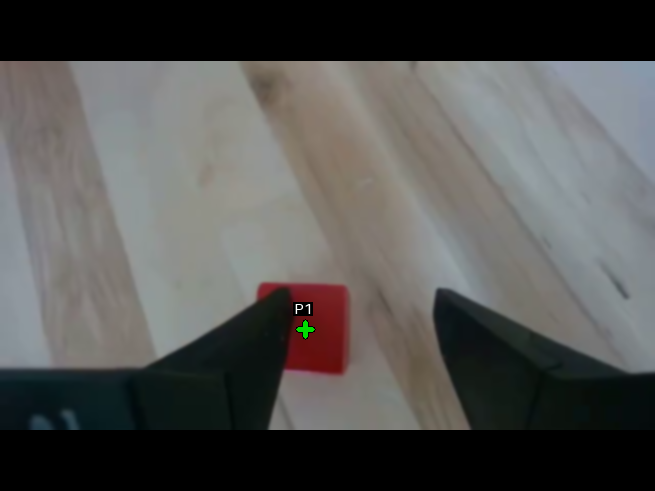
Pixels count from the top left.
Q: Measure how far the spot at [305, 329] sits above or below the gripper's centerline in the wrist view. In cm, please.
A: Down by 0.6 cm
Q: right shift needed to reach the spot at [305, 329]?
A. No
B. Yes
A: A
